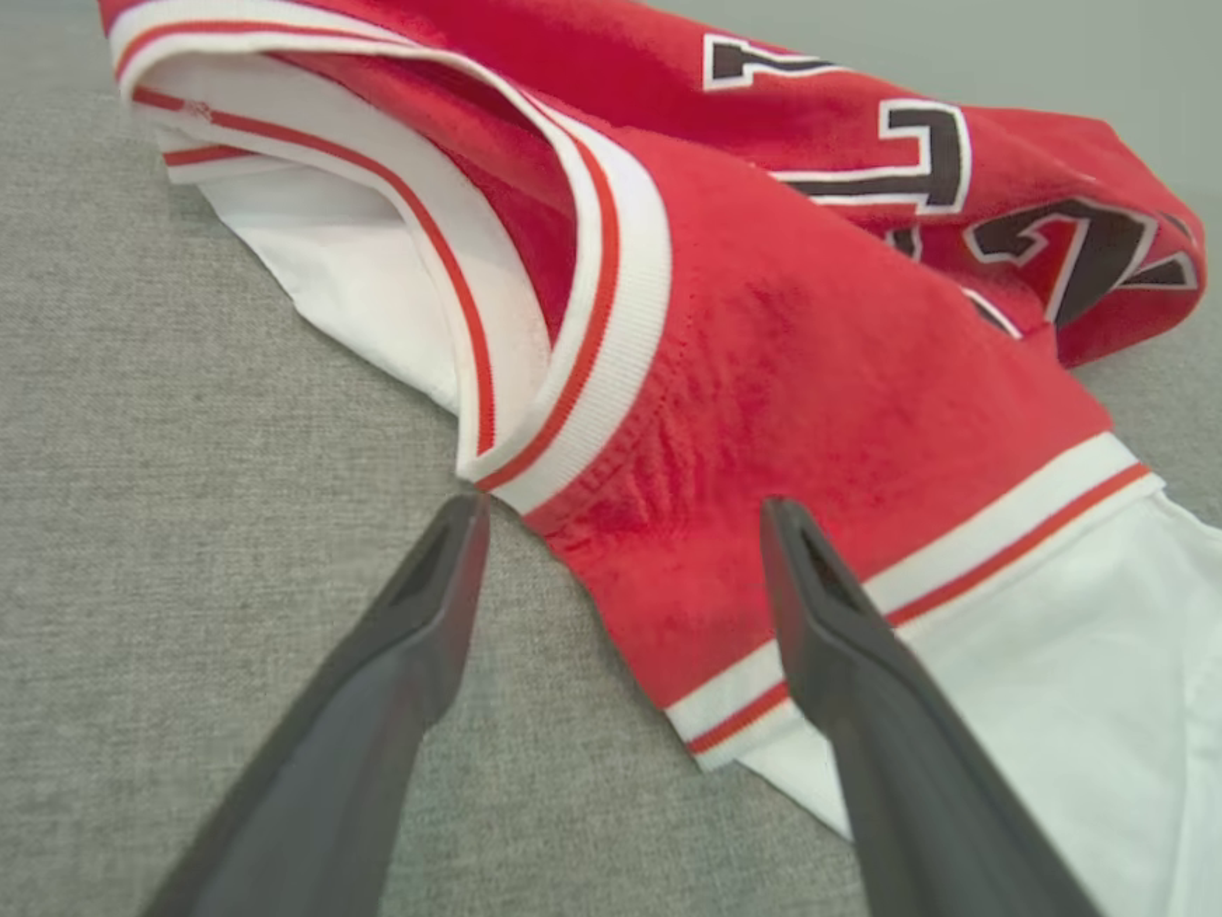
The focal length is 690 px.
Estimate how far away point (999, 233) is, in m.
0.173
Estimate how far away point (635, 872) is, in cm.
12.2
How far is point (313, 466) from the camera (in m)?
0.151
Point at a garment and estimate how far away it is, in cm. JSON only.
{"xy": [743, 275], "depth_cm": 13.1}
